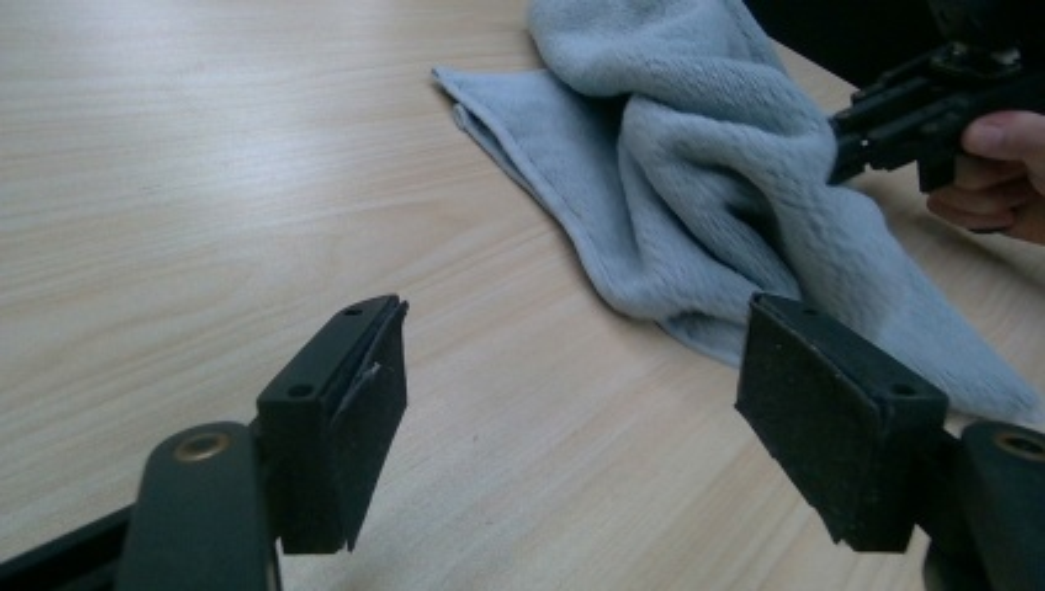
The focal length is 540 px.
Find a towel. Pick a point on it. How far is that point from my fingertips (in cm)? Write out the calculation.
Where the fingertips would meet: pixel (568, 331), depth ≈ 11.4 cm
Towel: pixel (688, 173), depth ≈ 21.7 cm
Ahead = object depth - fingertip depth = 21.7 - 11.4 = 10.3 cm
Right of the fingertips ≈ 5.8 cm
Down from the fingertips ≈ -5.7 cm
Distance = sqrt(ahead^2 + right^2 + down^2) = sqrt(10.3^2 + 5.8^2 + (-5.7)^2) = 13.1 cm
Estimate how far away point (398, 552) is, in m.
0.14
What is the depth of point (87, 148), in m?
0.20
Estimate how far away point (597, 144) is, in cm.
29.5
